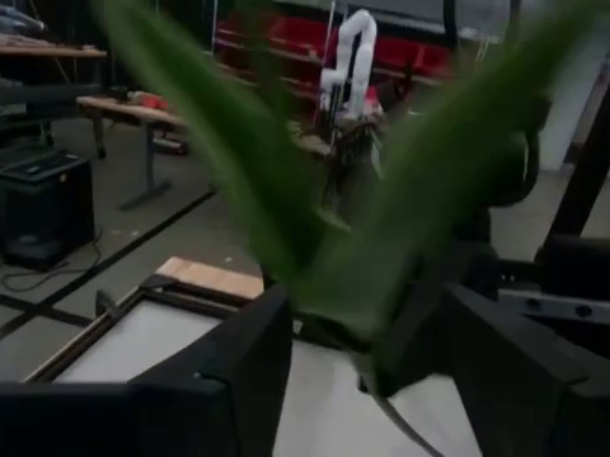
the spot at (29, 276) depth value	231 cm.
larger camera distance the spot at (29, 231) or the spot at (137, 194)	The spot at (137, 194).
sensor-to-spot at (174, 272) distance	96 cm.
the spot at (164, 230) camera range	301 cm.
